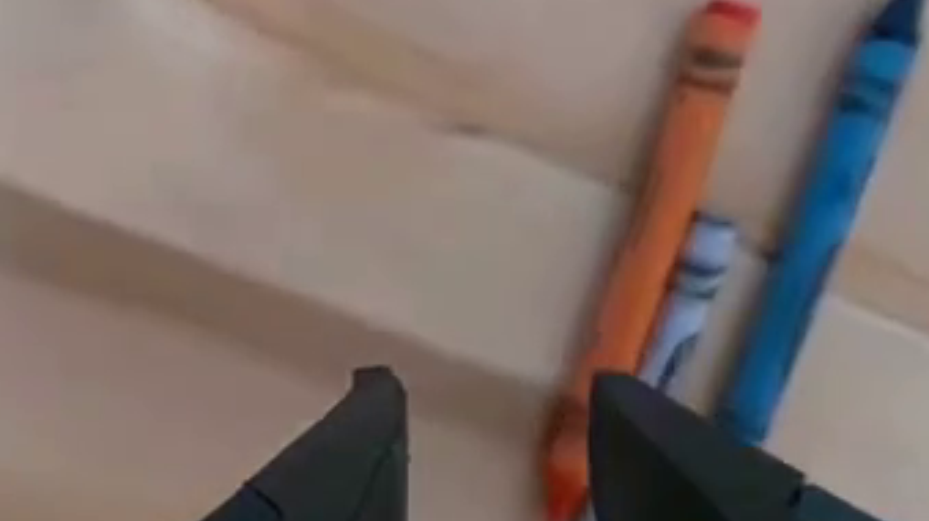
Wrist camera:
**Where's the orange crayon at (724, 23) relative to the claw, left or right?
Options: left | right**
right

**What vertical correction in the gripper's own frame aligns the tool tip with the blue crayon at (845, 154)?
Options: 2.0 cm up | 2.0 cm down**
2.0 cm up

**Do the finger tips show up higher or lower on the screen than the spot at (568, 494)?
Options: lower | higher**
higher

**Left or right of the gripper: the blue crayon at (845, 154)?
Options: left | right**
right

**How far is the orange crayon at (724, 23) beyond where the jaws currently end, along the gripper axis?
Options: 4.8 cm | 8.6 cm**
4.8 cm

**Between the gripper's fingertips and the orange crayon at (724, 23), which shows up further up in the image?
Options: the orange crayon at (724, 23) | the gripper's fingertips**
the orange crayon at (724, 23)

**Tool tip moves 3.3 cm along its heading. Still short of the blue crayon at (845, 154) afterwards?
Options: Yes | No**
Yes

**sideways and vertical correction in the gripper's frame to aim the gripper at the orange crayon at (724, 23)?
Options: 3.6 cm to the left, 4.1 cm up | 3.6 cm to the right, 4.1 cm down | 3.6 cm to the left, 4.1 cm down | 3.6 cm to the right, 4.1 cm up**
3.6 cm to the right, 4.1 cm up

